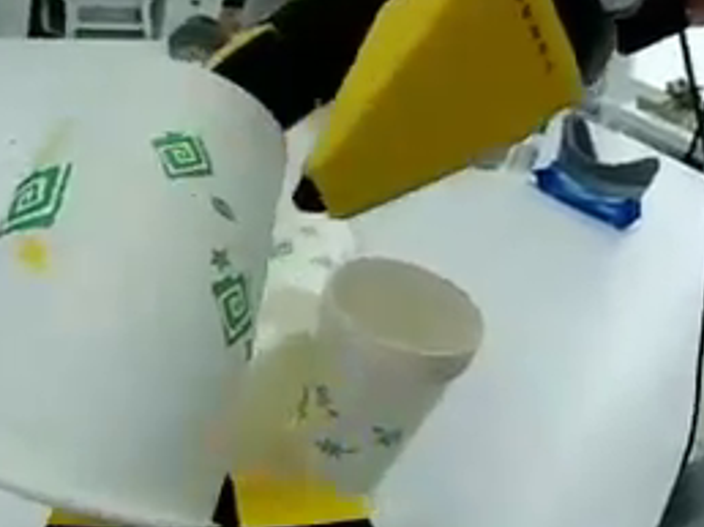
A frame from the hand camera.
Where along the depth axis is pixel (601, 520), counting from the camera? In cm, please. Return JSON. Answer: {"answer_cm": 28.9}
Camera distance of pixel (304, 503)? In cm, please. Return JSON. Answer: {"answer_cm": 8.9}
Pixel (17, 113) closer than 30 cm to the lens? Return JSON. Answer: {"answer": false}
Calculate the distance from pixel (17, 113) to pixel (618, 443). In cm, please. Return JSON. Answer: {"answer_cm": 68.2}
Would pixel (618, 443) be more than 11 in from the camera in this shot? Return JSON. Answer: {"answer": true}
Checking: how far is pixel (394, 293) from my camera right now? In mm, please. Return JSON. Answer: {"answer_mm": 279}
